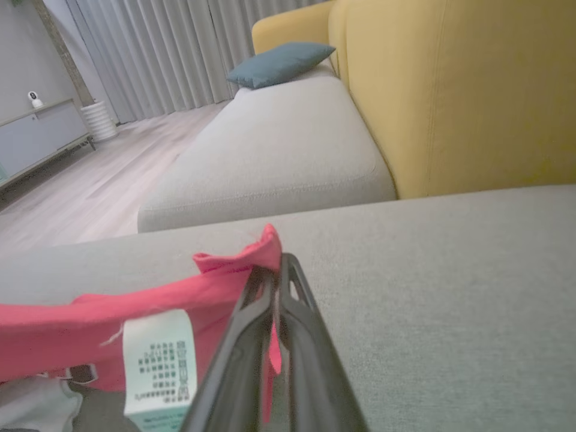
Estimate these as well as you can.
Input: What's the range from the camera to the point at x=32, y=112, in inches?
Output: 87.9 inches
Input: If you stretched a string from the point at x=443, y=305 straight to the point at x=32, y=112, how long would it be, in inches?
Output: 120.3 inches
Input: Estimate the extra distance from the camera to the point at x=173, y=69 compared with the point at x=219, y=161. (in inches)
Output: 111.0 inches
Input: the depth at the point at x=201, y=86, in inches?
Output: 141.4 inches
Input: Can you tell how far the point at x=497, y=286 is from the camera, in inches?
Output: 9.7 inches
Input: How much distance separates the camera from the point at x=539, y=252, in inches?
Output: 10.7 inches
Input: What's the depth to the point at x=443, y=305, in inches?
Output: 9.3 inches
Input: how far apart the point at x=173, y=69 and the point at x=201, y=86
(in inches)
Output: 14.6 inches
